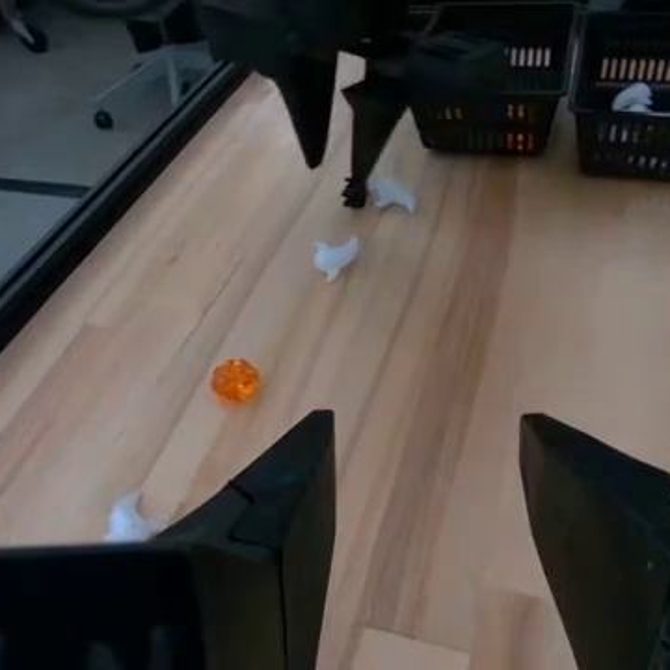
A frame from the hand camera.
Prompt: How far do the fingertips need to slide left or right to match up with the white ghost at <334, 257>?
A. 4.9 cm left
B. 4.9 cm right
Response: A

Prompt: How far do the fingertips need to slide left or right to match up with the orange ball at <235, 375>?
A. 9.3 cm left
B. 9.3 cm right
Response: A

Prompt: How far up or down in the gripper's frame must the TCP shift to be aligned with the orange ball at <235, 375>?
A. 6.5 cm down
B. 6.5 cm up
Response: A

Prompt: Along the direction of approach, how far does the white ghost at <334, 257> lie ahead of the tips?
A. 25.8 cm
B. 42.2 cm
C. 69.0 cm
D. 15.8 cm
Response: A

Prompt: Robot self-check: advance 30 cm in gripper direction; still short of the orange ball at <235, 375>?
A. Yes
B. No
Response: B

